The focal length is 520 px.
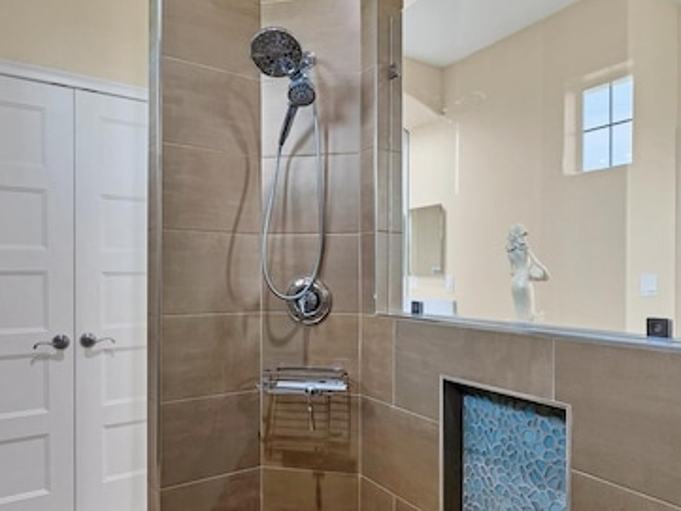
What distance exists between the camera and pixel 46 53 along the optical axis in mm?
2461

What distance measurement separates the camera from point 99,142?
2.58m

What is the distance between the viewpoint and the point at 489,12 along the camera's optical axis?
101 inches

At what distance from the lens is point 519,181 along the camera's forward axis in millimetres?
2633

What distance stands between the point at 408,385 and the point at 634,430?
73 centimetres

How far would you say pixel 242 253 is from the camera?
1.91 m

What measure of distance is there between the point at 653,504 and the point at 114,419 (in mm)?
2389

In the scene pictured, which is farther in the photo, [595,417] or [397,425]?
[397,425]

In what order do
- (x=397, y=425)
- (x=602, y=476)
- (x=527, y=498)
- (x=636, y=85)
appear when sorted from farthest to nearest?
(x=636, y=85), (x=397, y=425), (x=527, y=498), (x=602, y=476)

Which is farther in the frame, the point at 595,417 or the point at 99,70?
the point at 99,70

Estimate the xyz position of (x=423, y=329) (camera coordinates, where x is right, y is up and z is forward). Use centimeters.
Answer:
(26, -23, 160)

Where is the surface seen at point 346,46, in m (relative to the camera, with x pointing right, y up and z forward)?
(0.02, 0.76, 1.89)

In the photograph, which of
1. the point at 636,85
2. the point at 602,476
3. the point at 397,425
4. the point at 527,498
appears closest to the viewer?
the point at 602,476

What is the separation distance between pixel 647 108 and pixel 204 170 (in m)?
2.04

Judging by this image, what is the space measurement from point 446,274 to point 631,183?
1.13 m

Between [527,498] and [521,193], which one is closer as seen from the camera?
[527,498]

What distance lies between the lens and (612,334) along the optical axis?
3.87ft

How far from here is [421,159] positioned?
2.13 m

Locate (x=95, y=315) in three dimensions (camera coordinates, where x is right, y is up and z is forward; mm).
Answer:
(-1189, -297, 2553)

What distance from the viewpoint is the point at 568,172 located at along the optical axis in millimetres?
2580

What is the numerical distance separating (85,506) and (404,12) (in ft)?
8.63

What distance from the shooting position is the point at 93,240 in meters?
2.55

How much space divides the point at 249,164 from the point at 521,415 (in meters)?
1.25
